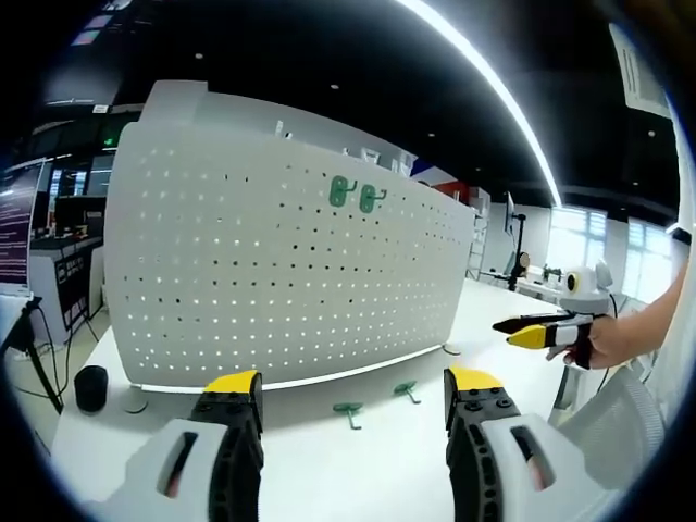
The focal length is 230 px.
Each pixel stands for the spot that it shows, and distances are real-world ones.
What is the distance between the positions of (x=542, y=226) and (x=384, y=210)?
19.640ft

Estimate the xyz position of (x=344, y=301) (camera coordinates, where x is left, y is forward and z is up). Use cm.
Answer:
(1.1, 35.9, -5.7)

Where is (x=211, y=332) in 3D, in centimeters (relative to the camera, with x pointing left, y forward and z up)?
(18.5, 25.6, -8.9)

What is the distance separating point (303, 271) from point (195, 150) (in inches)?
8.56

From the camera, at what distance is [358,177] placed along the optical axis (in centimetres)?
32.4

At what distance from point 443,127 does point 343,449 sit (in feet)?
11.689

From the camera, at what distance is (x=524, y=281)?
292.6 centimetres

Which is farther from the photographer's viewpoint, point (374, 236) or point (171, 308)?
point (374, 236)

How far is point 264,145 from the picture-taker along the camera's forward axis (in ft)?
0.801

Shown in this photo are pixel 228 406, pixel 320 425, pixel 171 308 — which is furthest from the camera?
pixel 320 425

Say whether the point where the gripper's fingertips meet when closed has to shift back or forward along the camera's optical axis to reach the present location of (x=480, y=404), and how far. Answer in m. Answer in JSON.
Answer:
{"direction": "back", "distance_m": 0.055}

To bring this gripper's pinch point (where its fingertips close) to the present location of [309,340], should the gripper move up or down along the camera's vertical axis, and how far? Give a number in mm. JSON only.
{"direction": "down", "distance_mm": 67}

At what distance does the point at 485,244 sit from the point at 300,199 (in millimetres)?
5576

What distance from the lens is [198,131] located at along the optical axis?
0.195m

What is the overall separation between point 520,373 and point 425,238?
0.427m

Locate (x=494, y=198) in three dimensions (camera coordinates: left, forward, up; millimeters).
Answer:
(-3442, 4588, 1604)

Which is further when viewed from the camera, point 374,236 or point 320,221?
point 374,236

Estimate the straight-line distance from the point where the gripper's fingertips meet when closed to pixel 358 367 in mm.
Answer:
320

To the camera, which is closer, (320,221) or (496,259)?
(320,221)

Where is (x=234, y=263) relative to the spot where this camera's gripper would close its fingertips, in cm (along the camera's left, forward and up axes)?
(14.2, 13.6, 5.2)

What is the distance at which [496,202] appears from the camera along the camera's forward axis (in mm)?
4615

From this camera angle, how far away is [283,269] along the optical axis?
0.295m

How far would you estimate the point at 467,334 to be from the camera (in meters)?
0.662

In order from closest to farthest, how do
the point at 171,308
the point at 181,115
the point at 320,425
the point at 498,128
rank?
the point at 171,308
the point at 320,425
the point at 181,115
the point at 498,128

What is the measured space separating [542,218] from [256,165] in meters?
6.240

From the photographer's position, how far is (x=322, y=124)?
8.877 ft

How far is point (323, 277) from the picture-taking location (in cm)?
33.0
